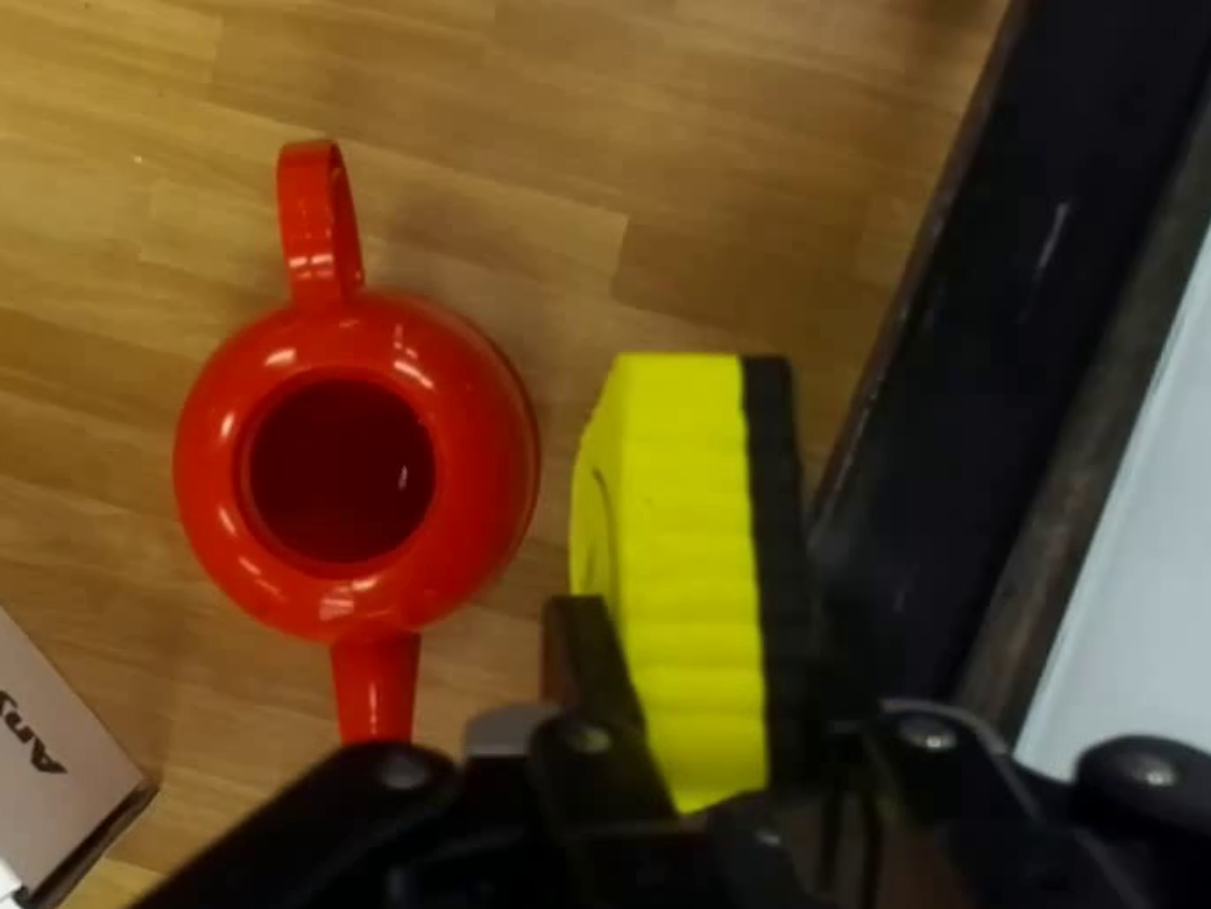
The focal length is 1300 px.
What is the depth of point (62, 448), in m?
0.441
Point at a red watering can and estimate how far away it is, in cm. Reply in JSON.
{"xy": [354, 427], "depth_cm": 38.0}
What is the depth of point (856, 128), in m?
0.420
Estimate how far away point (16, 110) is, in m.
0.432
